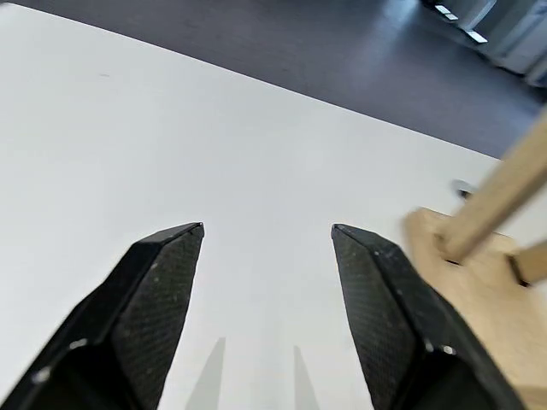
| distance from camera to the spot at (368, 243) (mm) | 72 |
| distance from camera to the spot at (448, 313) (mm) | 59 |
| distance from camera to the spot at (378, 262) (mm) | 65 |
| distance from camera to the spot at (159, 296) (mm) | 66 |
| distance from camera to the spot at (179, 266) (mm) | 78 |
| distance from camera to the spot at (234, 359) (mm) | 178 |
